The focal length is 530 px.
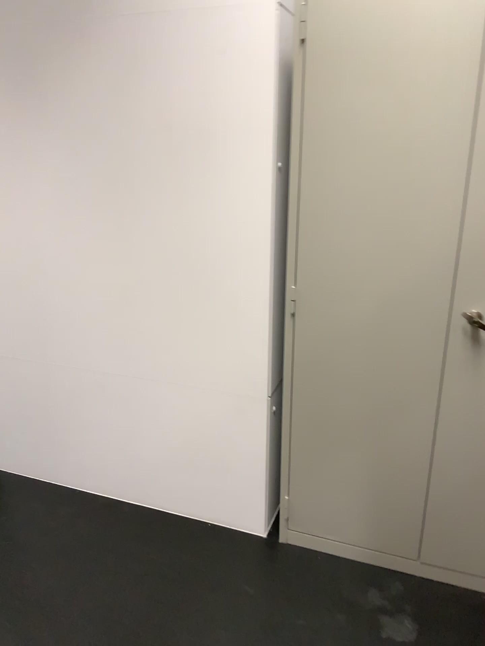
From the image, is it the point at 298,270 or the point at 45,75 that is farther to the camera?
the point at 45,75

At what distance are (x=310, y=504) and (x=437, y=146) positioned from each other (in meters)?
1.28

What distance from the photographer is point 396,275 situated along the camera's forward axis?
1.61 metres

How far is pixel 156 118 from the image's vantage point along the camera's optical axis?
1.74 meters

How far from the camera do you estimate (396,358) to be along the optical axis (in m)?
1.68

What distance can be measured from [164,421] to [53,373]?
1.72ft

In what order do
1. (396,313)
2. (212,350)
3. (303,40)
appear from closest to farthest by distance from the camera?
(303,40) < (396,313) < (212,350)

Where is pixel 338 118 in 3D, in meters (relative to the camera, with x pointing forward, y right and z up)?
(1.54, 0.28, 0.57)

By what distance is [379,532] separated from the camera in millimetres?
1886

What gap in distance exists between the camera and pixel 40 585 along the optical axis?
1.81m

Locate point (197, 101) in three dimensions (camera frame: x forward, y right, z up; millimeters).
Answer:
(1676, -139, 674)

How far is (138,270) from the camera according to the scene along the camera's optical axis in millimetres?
1926

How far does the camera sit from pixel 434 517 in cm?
179

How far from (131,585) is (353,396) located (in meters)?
0.99

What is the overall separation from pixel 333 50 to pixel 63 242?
1158 mm

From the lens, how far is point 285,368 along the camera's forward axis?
1.82 metres

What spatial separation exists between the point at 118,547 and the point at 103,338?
782 mm

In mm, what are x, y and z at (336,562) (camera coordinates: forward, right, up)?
(1915, 338, -885)

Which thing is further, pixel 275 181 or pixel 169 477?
pixel 169 477

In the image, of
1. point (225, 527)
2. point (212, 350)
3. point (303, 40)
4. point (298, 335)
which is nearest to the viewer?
point (303, 40)

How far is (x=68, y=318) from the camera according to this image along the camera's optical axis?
210 cm

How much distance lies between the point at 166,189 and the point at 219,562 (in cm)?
133

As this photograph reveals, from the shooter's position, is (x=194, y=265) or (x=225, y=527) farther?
(x=225, y=527)
